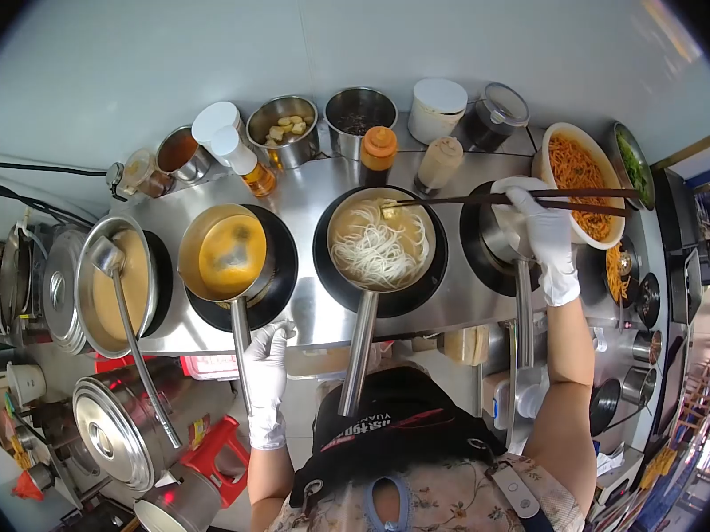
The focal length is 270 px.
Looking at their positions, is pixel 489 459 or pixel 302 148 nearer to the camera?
pixel 489 459

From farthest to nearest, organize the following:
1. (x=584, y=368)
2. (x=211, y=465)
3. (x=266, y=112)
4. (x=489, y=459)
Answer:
1. (x=211, y=465)
2. (x=266, y=112)
3. (x=584, y=368)
4. (x=489, y=459)

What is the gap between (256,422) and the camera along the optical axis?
1.044 ft

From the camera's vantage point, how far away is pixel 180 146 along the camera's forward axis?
549mm

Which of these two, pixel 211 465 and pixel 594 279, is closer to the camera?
pixel 594 279

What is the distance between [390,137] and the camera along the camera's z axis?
436mm

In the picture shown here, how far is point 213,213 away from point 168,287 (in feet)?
0.729

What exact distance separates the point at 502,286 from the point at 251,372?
23.19 inches

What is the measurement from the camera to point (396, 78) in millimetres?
569

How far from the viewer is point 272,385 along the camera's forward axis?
12.84 inches

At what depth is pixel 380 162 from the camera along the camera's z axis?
48.5 cm

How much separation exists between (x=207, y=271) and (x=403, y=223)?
446mm

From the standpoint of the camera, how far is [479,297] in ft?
3.977

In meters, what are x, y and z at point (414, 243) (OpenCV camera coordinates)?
(0.123, -0.048, 0.555)

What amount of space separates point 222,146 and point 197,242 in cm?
26.0

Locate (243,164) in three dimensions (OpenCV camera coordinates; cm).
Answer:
(-20.3, -18.9, 44.9)

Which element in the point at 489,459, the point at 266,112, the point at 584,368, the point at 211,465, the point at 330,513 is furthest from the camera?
the point at 211,465

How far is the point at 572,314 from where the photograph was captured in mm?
268

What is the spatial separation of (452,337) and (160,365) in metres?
1.334

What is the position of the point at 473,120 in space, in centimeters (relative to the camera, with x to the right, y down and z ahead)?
(31.7, -39.6, 60.8)

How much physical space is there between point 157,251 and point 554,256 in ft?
2.575

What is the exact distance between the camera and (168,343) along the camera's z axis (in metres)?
2.090

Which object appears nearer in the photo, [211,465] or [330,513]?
[330,513]
